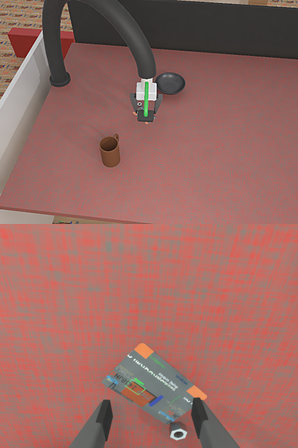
- estimated depth of the nut near (x=176, y=428): 14.9cm.
- the card near (x=153, y=385) depth value: 13.4cm.
- point (x=246, y=356)–the nut near (x=176, y=428) distance: 9.6cm.
